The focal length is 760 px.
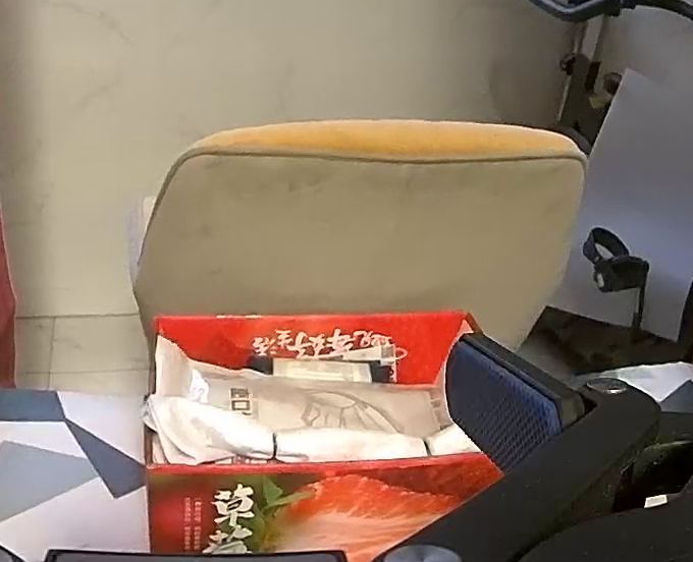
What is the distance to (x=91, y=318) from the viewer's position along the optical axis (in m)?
1.942

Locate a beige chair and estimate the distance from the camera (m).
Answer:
[361,222], 0.685 m

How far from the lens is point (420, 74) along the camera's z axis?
1.958 m

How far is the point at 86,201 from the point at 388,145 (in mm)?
1378

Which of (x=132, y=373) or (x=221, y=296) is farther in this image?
(x=132, y=373)

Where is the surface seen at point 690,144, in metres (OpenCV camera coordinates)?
(0.750, -0.262, 1.509)

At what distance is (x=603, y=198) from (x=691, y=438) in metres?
1.535

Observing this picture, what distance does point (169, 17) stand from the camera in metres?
1.711

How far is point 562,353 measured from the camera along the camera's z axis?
188.9 centimetres

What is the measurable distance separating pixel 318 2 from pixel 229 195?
1.305 metres

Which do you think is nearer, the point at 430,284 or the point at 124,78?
the point at 430,284

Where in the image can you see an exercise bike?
(608, 4)

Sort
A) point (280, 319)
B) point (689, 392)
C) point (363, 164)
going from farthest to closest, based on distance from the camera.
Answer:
point (689, 392) > point (280, 319) > point (363, 164)

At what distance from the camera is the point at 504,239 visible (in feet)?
2.434

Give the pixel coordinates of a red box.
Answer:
(319,503)

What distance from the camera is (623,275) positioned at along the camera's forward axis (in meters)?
1.357

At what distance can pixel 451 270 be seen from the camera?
0.750 meters

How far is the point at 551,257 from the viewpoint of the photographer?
0.802m

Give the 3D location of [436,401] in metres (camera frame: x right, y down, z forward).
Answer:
(0.079, 0.105, 0.653)

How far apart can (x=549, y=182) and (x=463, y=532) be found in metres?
0.670
